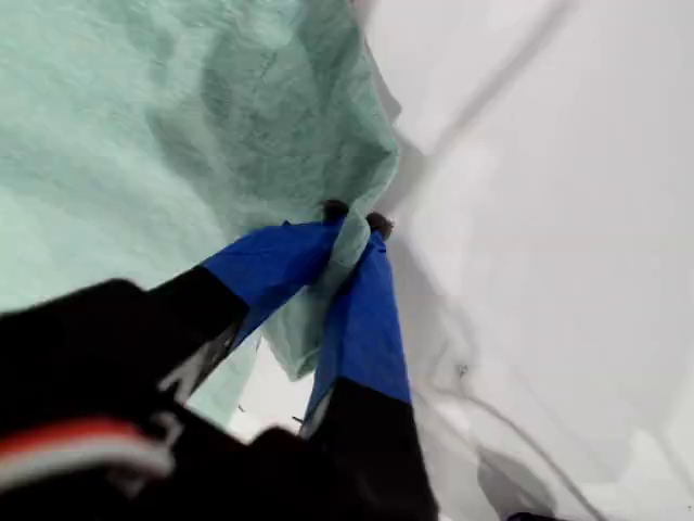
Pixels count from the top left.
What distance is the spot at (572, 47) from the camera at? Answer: The camera sees the spot at (572, 47) at a depth of 16.8cm.
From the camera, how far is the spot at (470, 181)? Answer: The camera's distance to the spot at (470, 181) comes out to 19.6cm.
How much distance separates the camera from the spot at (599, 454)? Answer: Along the camera's viewing axis, the spot at (599, 454) is 24.3cm out.
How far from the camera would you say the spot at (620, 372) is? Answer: The depth at the spot at (620, 372) is 22.0cm.
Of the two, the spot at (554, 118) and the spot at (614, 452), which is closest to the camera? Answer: Of the spot at (554, 118) and the spot at (614, 452), nearest the camera position is the spot at (554, 118).
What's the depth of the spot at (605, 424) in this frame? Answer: In this image, the depth of the spot at (605, 424) is roughly 23.5cm.
